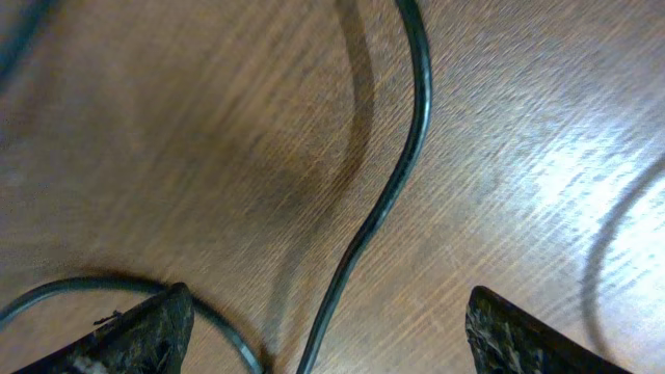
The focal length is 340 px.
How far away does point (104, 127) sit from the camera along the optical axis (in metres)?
0.126

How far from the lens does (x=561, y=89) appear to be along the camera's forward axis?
0.406 ft

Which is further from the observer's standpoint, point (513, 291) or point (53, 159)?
point (513, 291)

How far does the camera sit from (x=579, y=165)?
133 mm

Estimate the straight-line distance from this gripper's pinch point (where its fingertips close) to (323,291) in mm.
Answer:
57

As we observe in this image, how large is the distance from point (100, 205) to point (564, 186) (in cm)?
18.9

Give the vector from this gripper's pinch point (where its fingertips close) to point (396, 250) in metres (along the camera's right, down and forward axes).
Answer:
(0.029, -0.007, 0.049)

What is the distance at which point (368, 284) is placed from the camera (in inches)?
5.87

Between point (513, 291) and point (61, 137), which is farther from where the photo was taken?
point (513, 291)

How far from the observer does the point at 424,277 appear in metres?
0.148

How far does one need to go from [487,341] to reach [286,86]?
0.102 metres

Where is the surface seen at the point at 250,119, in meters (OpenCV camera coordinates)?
(-0.029, -0.024, 0.126)

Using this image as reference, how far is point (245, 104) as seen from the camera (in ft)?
0.408

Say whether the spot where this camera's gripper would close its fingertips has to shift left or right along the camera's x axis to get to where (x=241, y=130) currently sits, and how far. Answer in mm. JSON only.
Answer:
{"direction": "left", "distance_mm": 33}

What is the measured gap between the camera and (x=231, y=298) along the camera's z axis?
0.495 feet

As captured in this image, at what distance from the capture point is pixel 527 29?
0.117 meters

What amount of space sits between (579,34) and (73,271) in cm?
22.1

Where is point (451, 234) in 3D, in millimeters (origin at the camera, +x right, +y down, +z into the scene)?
(51, 21, 142)

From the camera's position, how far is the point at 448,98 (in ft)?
0.408

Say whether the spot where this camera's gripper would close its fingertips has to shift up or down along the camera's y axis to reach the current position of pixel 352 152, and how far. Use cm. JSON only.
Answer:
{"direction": "up", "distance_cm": 4.8}

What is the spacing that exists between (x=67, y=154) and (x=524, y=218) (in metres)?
0.185

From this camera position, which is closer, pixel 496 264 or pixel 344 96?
pixel 344 96

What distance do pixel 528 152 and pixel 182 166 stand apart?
5.32 inches

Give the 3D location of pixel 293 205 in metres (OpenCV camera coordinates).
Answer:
(-0.015, 0.008, 0.137)
